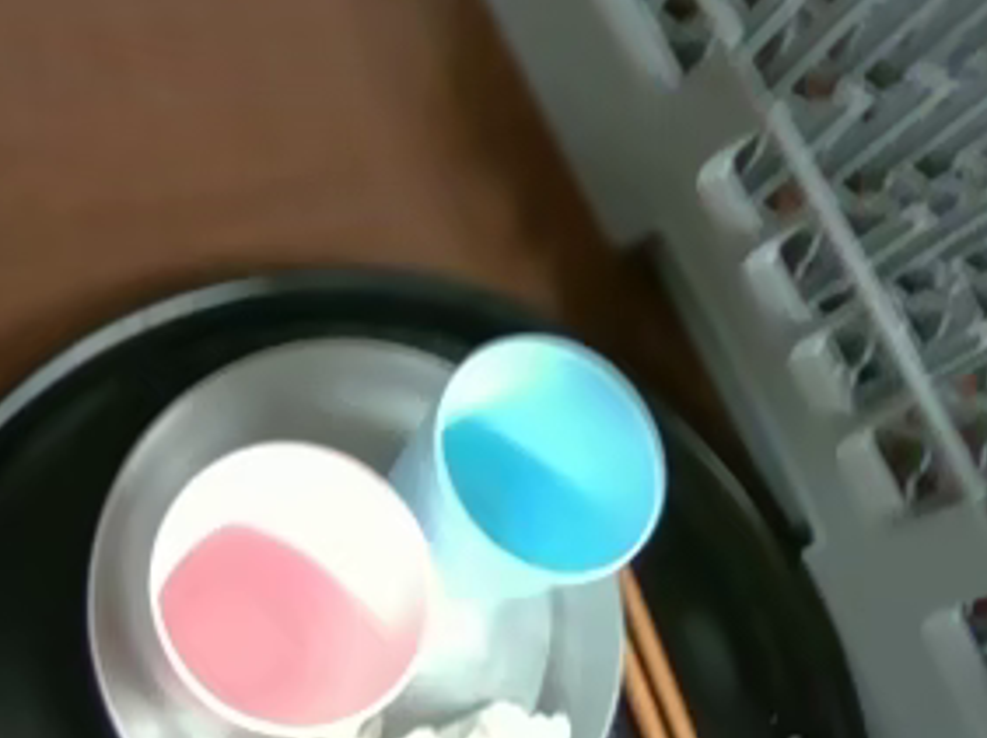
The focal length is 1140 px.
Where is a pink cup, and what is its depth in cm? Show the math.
Pixel: (288, 547)
Endpoints: (292, 445), (292, 736)
Size in the image = 736 - 445 = 291 px
Actual size: about 7.7 cm
Distance = focal length * actual size / size in the image = 1140 * 7.7 / 291 = 30.2 cm
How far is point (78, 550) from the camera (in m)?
0.37
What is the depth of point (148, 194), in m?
0.43
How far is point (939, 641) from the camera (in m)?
0.41
